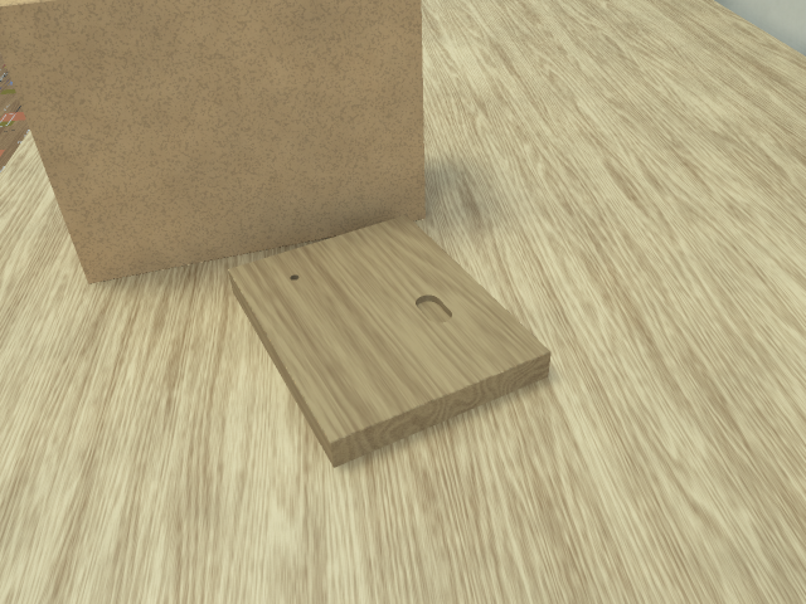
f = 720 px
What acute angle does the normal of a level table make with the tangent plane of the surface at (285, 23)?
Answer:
0°.
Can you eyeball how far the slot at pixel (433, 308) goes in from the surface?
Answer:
5 millimeters.
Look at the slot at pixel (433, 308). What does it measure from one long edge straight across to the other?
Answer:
15 millimeters.
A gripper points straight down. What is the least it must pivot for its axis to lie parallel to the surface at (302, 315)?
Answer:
90°.
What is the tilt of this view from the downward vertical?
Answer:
52°.
